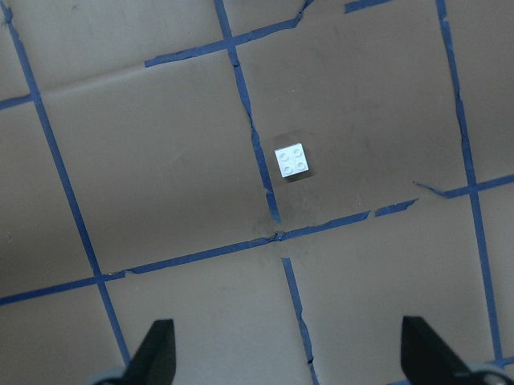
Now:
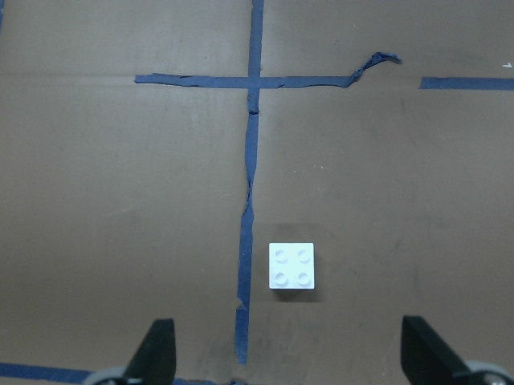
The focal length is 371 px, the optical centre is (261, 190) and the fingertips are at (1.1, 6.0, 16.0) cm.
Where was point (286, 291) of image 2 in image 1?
[293, 176]
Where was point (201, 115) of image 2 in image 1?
[201, 78]
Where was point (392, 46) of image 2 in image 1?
out of view
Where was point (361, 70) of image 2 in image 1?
[301, 11]
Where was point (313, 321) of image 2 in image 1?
[313, 187]
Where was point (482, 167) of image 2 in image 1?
[396, 60]
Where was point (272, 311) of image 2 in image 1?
[287, 189]
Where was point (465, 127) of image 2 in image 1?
[381, 34]
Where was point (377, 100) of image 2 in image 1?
[317, 31]
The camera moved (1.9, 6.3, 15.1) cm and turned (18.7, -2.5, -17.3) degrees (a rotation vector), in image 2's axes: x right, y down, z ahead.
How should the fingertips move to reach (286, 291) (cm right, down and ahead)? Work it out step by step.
Match in image 1: (293, 176)
Lens distortion: small, but there's too little parallax to triangulate reliably
Depth by eye: about 28.2 cm
Right of the camera = (x - centre x) * depth / focal length = (286 - 261) * 28.2 / 371 = 1.9 cm
Down from the camera = (y - centre y) * depth / focal length = (291 - 190) * 28.2 / 371 = 7.7 cm
From the fingertips = (right, down, depth) - fingertips = (1.9, 7.7, 28.2) - (1.1, 6.0, 16.0) = (0.8, 1.7, 12.2) cm
Would closing now pinch that exact spot? no
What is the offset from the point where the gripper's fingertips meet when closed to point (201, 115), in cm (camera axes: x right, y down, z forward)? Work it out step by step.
Match in image 1: (201, 78)
Lens distortion: small
Without the rotation = (201, 78) rotated by (-18.7, 2.5, 17.3) degrees = (236, 191)
Shift in y = 191 - 115 = 76 px
Pixels from centre = 191 - 190 = 1 px
Depth = (focal length * move down - pixels from centre * move ahead) / shift = (371 * 6.3 - 1 * 15.1) / 76 = (2337.3 - 15.1) / 76 = 2322.2 / 76 = 30.6 cm
Right of the camera = (x - centre x) * depth / focal length = (201 - 261) * 30.6 / 371 = -4.9 cm
Down from the camera = (y - centre y) * depth / focal length = (115 - 190) * 30.6 / 371 = -6.2 cm
From the fingertips = (right, down, depth) - fingertips = (-4.9, -6.2, 30.6) - (1.1, 6.0, 16.0) = (-6.0, -12.2, 14.6) cm
Would closing now pinch that exact spot? no
